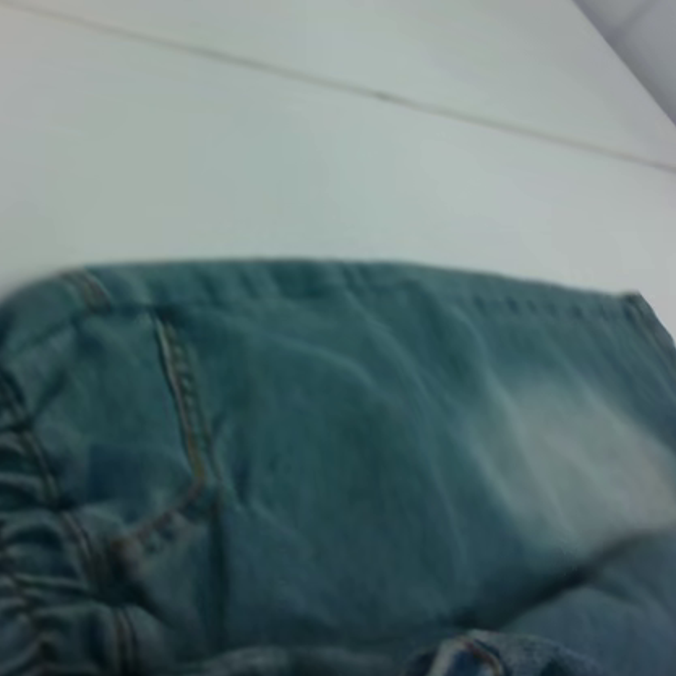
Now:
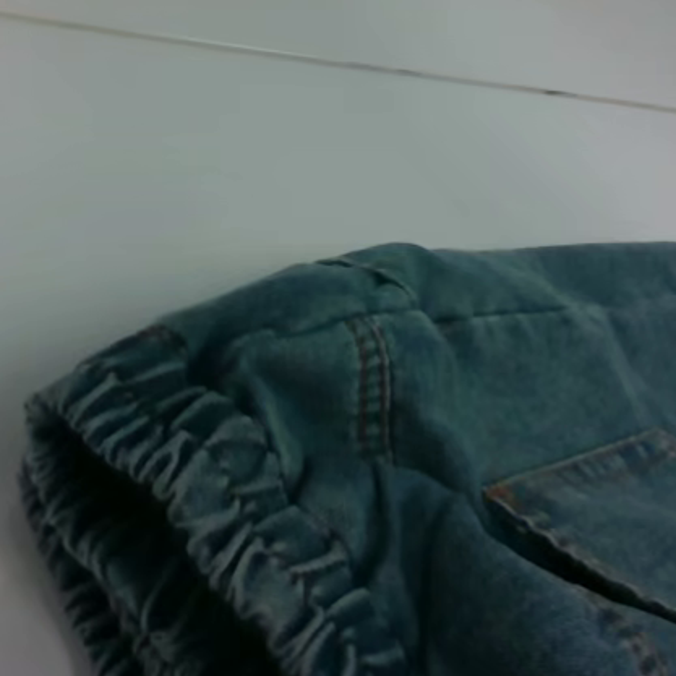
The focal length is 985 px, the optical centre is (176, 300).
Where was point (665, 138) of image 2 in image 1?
[477, 149]
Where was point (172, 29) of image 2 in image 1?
[30, 2]
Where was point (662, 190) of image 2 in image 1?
[467, 195]
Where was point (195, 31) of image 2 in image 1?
[53, 6]
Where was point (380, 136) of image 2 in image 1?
[218, 122]
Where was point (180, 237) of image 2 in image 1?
[21, 196]
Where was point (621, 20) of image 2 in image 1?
[453, 39]
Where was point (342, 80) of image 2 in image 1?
[189, 67]
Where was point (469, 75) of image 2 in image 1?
[307, 75]
